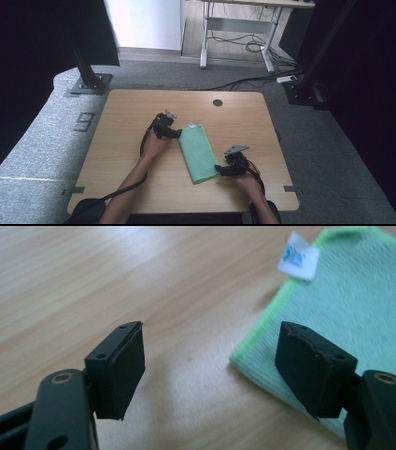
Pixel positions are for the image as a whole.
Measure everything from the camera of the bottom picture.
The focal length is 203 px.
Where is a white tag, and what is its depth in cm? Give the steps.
Position in the image: (296, 257)
Edge pixels: (293, 275), (307, 243)
Size in pixels = sqrt((307 - 293)**2 + (275 - 243)**2) = 35 px
Real size ~ 2.2 cm
Distance = focal length * real size / size in pixels = 203 * 2.2 / 35 = 12.8 cm
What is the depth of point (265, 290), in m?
0.138
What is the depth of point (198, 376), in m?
0.116
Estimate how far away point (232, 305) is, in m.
0.134
